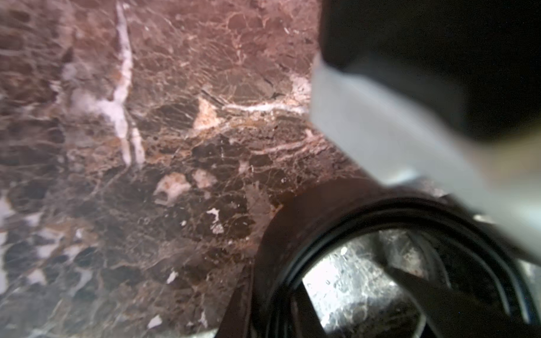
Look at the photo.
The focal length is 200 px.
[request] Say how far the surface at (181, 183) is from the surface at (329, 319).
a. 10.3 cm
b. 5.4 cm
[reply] a
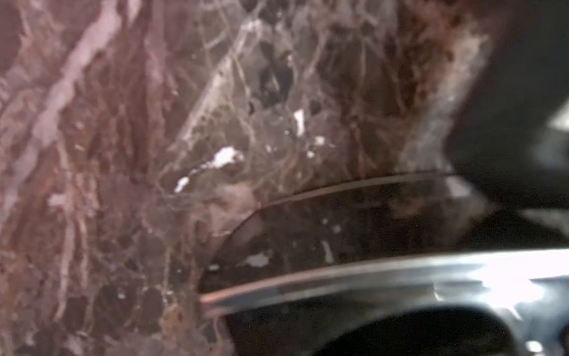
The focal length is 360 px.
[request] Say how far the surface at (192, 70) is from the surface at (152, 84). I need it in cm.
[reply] 1.0 cm
